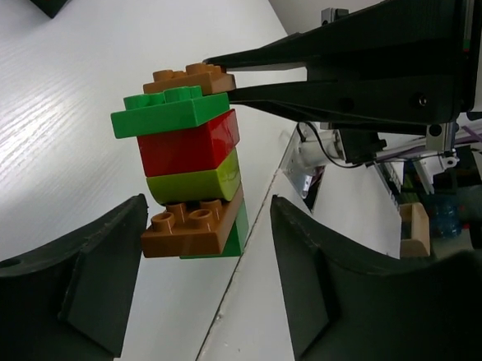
(1) Sideways, where's the long green plastic brick at (175, 109) compared to the fingertips? [centimeters]
Solution: left: 0.9 cm
(2) Tell me the distance between the camera and the long green plastic brick at (175, 109). [centimeters]
Solution: 11.3 cm
